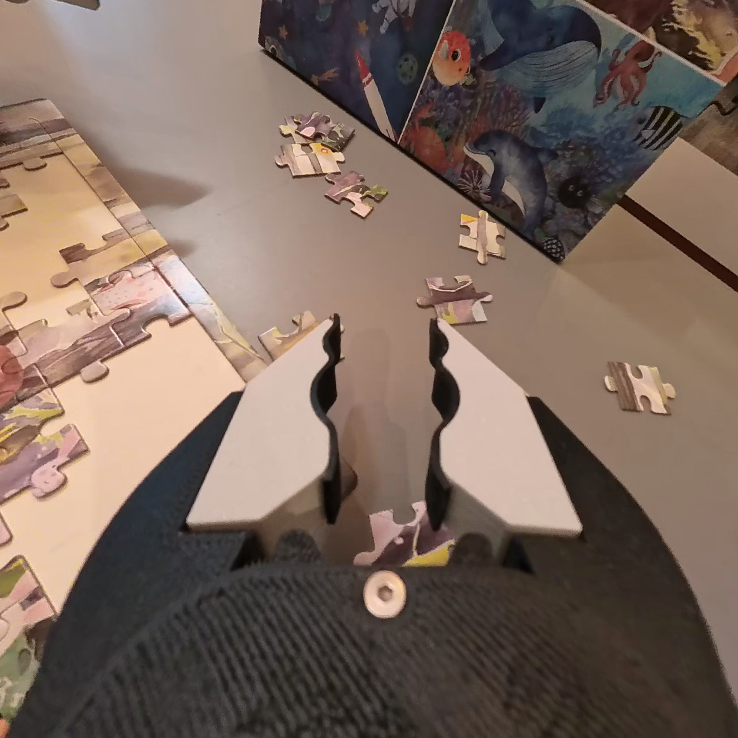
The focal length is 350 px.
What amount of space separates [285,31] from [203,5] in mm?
101

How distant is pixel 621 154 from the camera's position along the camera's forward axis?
188mm

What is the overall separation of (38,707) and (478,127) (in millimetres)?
293

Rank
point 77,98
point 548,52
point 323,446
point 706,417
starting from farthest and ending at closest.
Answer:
point 77,98 > point 706,417 > point 548,52 > point 323,446

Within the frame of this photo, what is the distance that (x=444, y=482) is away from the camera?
0.07 meters

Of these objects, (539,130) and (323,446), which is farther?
(539,130)

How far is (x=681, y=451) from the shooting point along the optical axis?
0.20 metres

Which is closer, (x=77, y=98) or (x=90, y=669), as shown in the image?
(x=90, y=669)

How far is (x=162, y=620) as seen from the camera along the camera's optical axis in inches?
1.99

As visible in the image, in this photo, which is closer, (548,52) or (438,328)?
(438,328)

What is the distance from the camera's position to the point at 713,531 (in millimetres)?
178

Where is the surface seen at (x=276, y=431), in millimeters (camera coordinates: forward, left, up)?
(83, 21, -14)

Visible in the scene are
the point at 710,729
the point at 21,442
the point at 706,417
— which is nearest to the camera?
the point at 710,729

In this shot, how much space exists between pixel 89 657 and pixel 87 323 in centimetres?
16.3

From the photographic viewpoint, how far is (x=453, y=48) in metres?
0.21

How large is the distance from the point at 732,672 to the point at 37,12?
570 mm

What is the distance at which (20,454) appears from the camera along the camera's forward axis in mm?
146

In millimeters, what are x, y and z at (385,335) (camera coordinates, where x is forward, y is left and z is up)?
(195, -10, 19)

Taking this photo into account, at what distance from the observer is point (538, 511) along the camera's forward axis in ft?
0.21

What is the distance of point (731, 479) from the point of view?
0.19 meters

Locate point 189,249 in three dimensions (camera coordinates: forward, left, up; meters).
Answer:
(0.196, 0.098, 0.067)

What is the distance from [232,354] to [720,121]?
3.22 m

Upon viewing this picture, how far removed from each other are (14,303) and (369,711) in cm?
21.9
